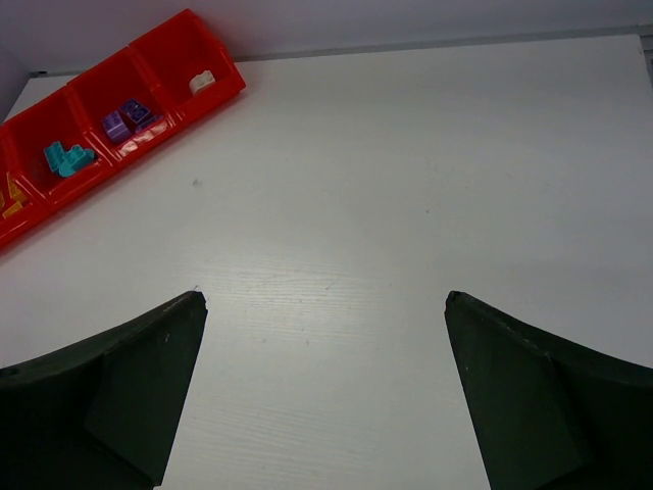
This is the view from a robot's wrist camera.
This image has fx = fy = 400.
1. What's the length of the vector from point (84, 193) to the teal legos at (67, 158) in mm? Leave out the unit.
57
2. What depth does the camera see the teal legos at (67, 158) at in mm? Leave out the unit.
610
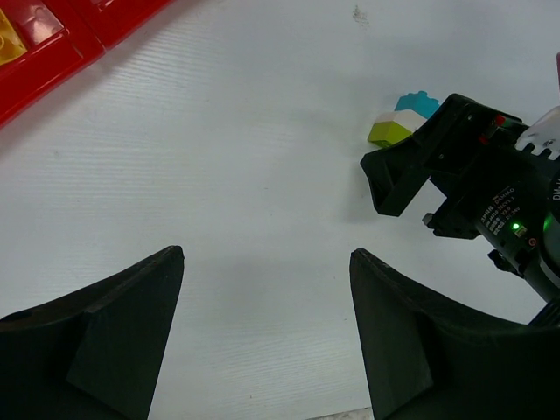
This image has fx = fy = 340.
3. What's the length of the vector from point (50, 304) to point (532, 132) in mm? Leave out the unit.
265
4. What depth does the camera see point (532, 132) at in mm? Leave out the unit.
214
